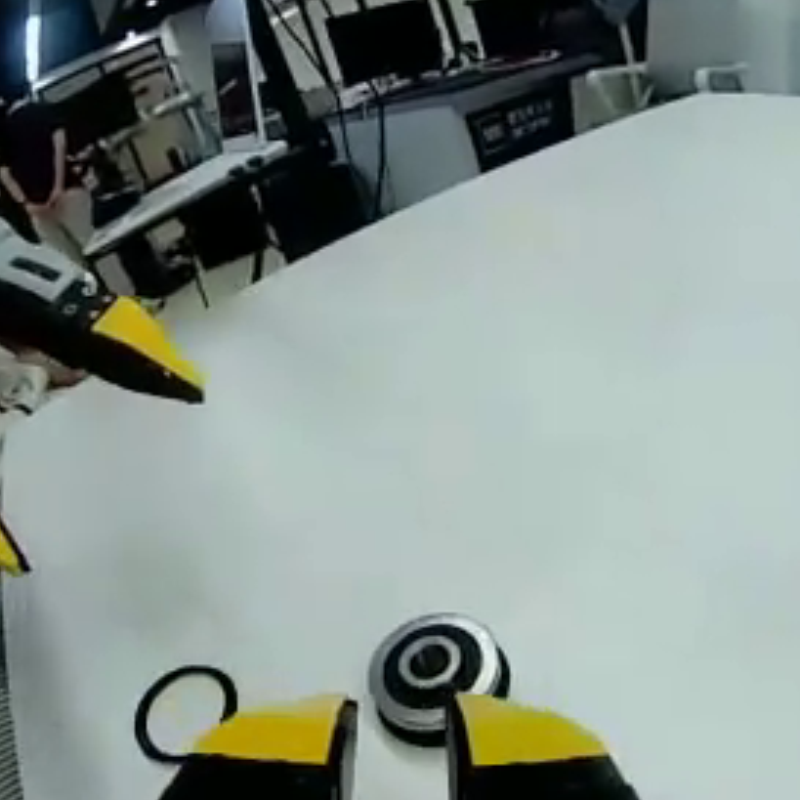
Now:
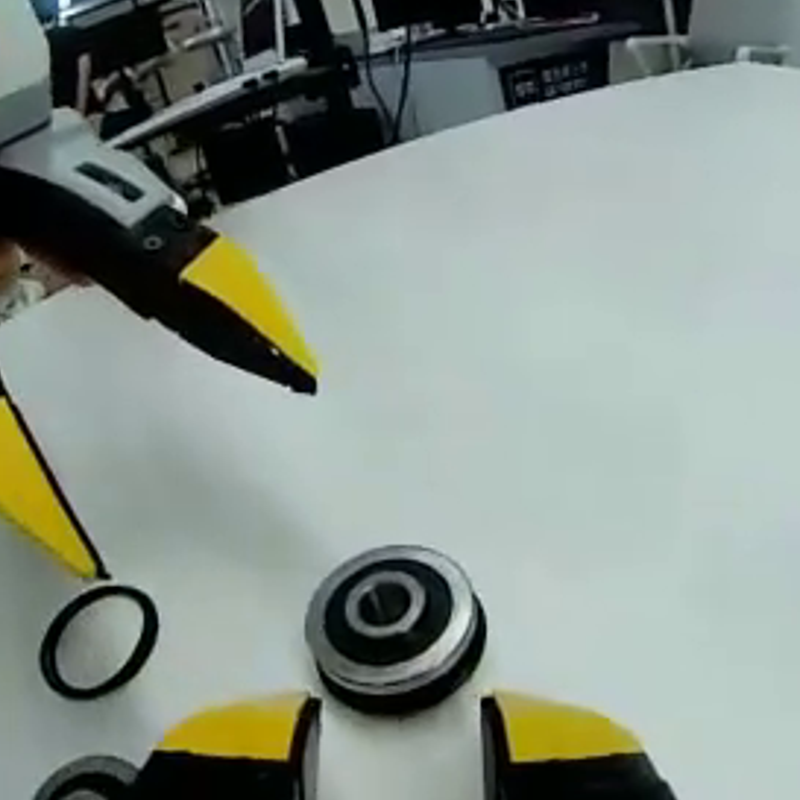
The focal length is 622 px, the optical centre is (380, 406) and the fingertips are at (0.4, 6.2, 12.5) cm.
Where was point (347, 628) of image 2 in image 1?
[401, 682]
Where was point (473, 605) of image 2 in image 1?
[497, 656]
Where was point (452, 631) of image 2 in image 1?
[483, 679]
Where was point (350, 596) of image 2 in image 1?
[401, 656]
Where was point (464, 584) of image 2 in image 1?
[490, 641]
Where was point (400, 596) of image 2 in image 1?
[441, 654]
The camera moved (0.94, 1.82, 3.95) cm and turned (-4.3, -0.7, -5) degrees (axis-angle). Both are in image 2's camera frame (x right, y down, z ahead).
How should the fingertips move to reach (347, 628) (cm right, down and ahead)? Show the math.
In image 1: (401, 682)
Lens distortion: noticeable, but triangulation still works here
Corrected for the turn = (401, 682) rotated by (4.3, 0.7, 5) degrees = (386, 629)
Shift in x = 386 - 347 = 39 px
Pixels from centre = 386 - 380 = 6 px
Depth = (focal length * move right - pixels from centre * move ahead) / shift = (622 * 0.94 - 6 * 3.95) / 39 = (584.68 - 23.7) / 39 = 560.98 / 39 = 14.4 cm
Right of the camera: about -0.8 cm
Down from the camera: about 5.4 cm
Offset = (right, down, depth) - fingertips = (-0.8, 5.4, 14.4) - (0.4, 6.2, 12.5) = (-1.2, -0.8, 1.9) cm
Between the fingers? no
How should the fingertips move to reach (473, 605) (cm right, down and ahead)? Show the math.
In image 1: (497, 656)
Lens distortion: too large to triangulate
Depth: about 13.7 cm
Right of the camera: about 2.1 cm
Down from the camera: about 4.6 cm
Offset = (right, down, depth) - fingertips = (2.1, 4.6, 13.7) - (0.4, 6.2, 12.5) = (1.7, -1.6, 1.2) cm
Between the fingers? maybe
